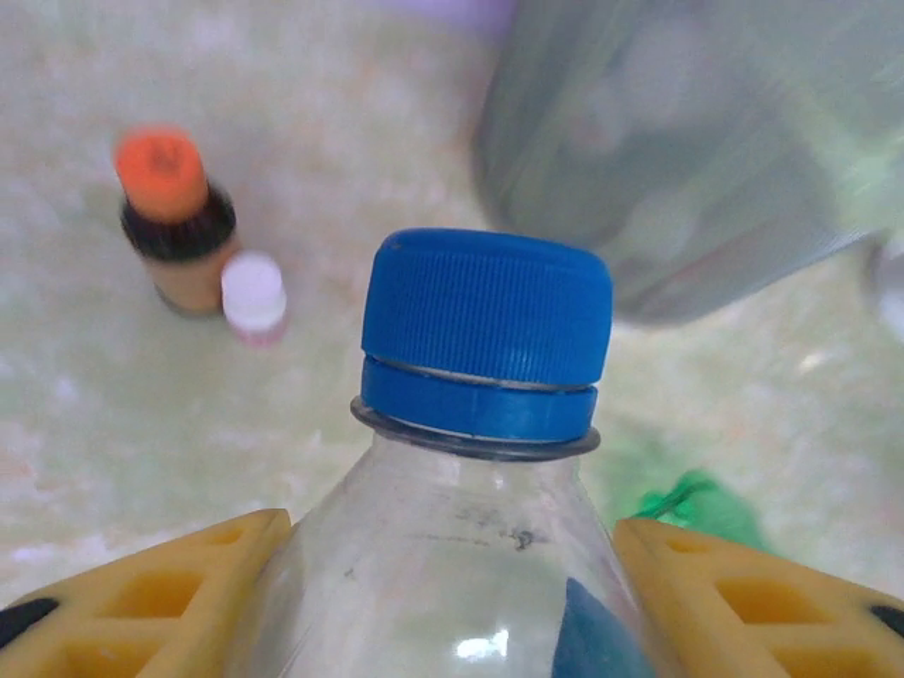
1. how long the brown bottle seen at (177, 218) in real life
0.080m
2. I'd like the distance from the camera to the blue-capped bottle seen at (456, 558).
0.065m
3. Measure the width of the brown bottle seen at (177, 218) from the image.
0.041m
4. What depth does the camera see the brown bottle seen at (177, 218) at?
0.210m
